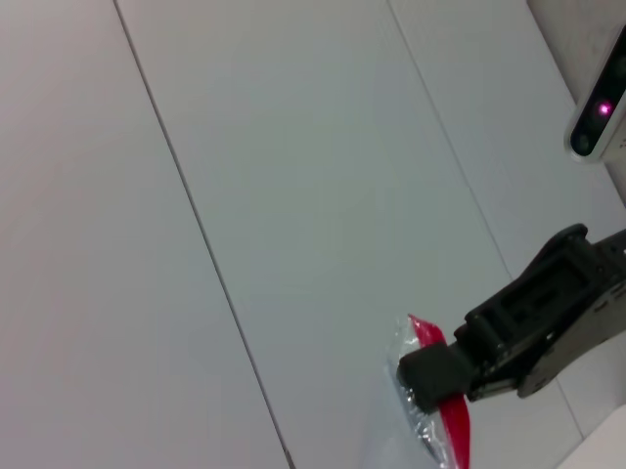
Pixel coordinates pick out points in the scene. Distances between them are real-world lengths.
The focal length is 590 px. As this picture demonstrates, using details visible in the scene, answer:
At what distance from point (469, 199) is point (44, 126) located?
16.88 inches

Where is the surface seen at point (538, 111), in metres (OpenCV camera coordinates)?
(0.295, -0.160, 0.765)

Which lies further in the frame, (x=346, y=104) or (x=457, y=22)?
(x=457, y=22)

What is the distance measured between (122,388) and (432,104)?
438 mm

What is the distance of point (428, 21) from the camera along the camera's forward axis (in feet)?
2.21

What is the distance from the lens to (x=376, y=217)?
54.9cm

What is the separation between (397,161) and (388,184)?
2.9 centimetres

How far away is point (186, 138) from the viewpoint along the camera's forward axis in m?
0.44

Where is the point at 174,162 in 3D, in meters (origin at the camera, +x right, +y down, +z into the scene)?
(-0.096, -0.054, 0.434)

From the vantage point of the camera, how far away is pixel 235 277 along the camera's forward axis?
17.26 inches

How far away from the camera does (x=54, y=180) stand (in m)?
0.39

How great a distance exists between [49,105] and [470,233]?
1.386 ft

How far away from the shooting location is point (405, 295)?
21.59 inches

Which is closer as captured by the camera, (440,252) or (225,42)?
(225,42)

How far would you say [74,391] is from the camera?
362mm

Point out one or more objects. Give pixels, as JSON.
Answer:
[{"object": "red zipper", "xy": [456, 426]}, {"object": "pink light", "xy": [604, 108]}]

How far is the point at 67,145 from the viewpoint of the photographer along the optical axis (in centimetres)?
39.6

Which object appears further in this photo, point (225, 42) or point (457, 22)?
point (457, 22)
